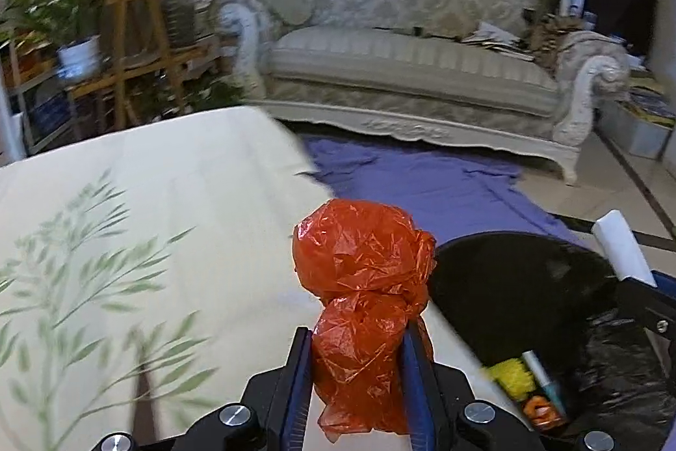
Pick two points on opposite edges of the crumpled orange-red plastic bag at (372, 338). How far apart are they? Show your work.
Physical size ≈ 7.1 cm
Edge pixels: (359, 200), (382, 431)
Size in pixels = √((382 − 359)² + (431 − 200)²) = 232 px
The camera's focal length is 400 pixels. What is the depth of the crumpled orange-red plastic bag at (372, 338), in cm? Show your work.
Distance = focal length × physical size ÷ size in pixels = 400 × 7.1 ÷ 232 = 12.2 cm
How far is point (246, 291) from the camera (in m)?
0.22
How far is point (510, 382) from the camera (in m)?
0.38
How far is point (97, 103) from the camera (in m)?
1.24
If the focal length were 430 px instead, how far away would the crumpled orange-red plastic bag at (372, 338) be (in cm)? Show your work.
Distance = focal length × physical size ÷ size in pixels = 430 × 7.1 ÷ 232 = 13.2 cm
